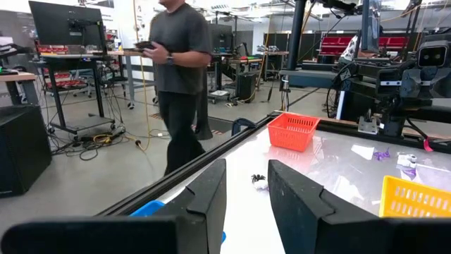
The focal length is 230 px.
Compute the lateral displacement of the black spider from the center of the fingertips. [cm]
Best guess: 4.7cm right.
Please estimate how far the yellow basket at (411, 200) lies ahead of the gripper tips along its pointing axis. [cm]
20.2cm along the approach axis.
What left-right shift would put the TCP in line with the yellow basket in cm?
27.9cm right.
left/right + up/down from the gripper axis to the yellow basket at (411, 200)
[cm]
Go 27.9cm right and 17.1cm down.
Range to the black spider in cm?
It's roughly 44.6cm from the lens.
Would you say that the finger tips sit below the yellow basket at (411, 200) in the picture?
No.
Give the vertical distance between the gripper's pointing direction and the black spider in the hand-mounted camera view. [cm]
Should be 18.5cm down.
